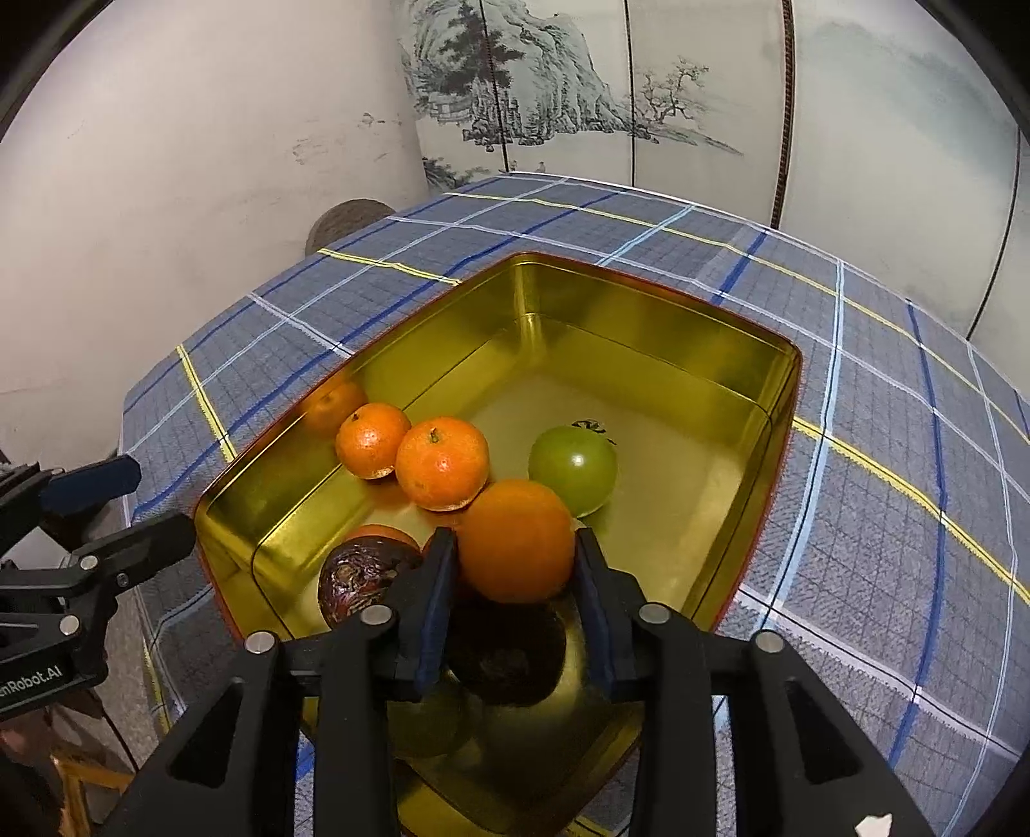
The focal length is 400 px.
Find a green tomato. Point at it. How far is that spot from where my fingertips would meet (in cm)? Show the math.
Where the fingertips would meet: at (513, 545), depth ~ 12.9 cm
Green tomato: at (573, 468), depth ~ 14.2 cm
Forward = object depth - fingertip depth = 14.2 - 12.9 = 1.3 cm
Right of the fingertips ~ 2.2 cm
Down from the fingertips ~ -2.5 cm
Straight-line distance = sqrt(forward**2 + right**2 + down**2) = sqrt(1.3**2 + 2.2**2 + (-2.5)**2) = 3.6 cm
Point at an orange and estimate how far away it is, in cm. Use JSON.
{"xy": [517, 539], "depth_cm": 9.6}
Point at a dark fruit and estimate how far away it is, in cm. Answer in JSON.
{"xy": [506, 651], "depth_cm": 10.8}
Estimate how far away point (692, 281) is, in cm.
28.2
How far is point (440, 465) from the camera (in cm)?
15.3
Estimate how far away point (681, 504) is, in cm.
16.0
